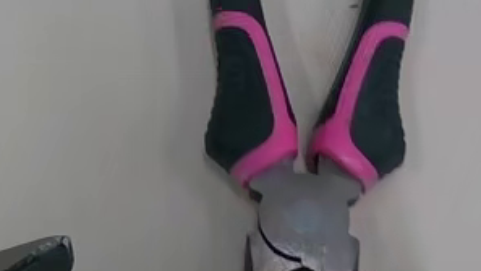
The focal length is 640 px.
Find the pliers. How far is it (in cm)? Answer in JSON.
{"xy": [303, 249], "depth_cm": 15.3}
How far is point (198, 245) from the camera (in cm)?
17.4
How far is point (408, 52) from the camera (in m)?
0.19
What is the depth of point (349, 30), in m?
0.19
